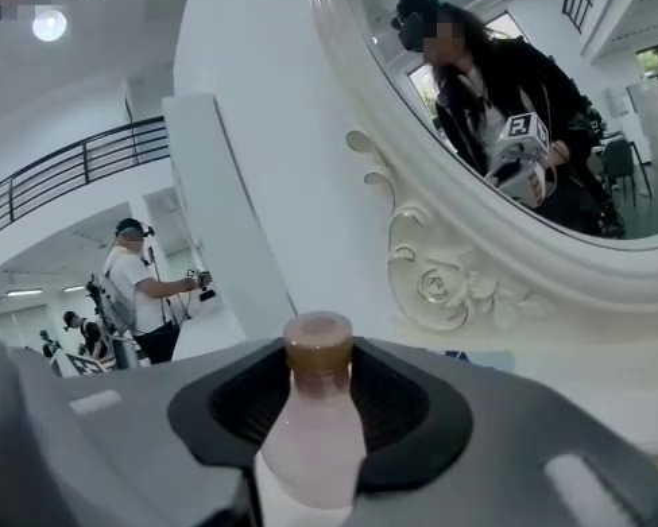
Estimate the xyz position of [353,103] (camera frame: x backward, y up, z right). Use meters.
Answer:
(-0.208, 0.199, 0.033)

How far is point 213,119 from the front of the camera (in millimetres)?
717

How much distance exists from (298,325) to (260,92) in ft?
2.063

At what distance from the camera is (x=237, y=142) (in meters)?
0.694

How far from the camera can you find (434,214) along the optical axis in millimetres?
209

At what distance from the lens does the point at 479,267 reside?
0.199 meters

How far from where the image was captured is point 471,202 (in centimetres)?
16.9

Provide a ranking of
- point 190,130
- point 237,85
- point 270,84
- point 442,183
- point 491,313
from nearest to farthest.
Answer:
point 442,183
point 491,313
point 270,84
point 237,85
point 190,130

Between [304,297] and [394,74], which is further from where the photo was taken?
[304,297]

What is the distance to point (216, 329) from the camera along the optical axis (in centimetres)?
103.8

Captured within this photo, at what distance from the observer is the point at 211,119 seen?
71.1cm

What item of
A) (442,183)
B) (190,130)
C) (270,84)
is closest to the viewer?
(442,183)

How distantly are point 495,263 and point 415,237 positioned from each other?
9.8 centimetres

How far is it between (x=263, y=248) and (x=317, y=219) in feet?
1.451

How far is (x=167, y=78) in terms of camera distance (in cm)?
229.5

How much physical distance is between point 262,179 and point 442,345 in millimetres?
695

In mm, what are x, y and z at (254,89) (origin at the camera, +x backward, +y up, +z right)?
(-452, 509, -221)

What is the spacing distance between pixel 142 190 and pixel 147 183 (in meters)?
0.118

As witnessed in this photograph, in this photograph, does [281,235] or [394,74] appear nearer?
[394,74]

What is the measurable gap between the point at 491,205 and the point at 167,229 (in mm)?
3999

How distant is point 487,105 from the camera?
0.146m

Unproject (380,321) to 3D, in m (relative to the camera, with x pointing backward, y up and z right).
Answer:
(-0.465, -0.135, 0.119)

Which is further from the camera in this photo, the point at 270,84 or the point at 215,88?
the point at 215,88
